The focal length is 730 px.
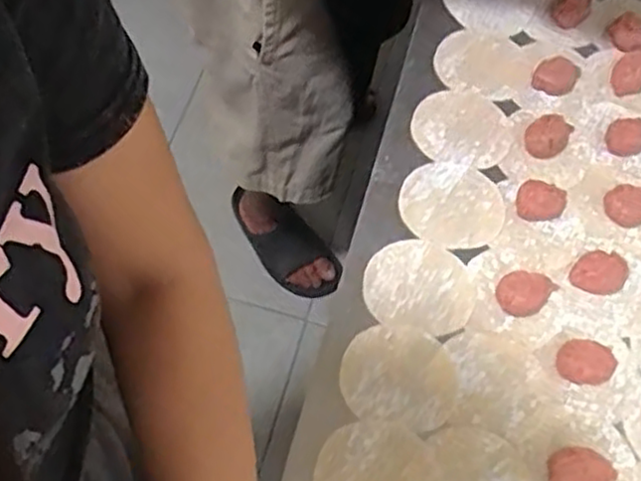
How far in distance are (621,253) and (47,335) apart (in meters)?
0.50

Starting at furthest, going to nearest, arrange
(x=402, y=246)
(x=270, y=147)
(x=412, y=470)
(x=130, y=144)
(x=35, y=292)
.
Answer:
(x=270, y=147) > (x=402, y=246) > (x=412, y=470) > (x=130, y=144) > (x=35, y=292)

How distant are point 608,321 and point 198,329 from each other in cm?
35.4

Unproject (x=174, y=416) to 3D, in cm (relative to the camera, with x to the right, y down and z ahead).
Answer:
(-7.1, 8.6, 35.1)

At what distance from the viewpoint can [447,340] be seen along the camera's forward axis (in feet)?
1.80

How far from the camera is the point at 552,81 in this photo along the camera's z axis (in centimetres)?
65.9

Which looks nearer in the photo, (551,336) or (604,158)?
(551,336)

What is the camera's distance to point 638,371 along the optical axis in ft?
1.80

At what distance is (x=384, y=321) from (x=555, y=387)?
0.13 metres

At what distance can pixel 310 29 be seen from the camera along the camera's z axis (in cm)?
85.5

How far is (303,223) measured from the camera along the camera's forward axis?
4.814 feet

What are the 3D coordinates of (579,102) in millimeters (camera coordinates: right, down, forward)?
(231, -123, 658)

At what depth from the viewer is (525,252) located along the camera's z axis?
0.59 metres

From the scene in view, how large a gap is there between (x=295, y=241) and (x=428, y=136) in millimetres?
796

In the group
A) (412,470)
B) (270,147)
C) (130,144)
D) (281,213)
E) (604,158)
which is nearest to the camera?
(130,144)

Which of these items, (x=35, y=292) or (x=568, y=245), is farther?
(x=568, y=245)

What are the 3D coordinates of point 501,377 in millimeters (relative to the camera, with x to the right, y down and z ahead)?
(133, 101, 541)

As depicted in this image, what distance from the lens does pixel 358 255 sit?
583mm

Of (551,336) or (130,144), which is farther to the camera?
(551,336)

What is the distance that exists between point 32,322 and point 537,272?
1.478 feet

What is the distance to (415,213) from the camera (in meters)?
0.59

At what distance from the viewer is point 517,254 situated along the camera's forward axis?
58.7 centimetres

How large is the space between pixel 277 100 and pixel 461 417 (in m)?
0.57
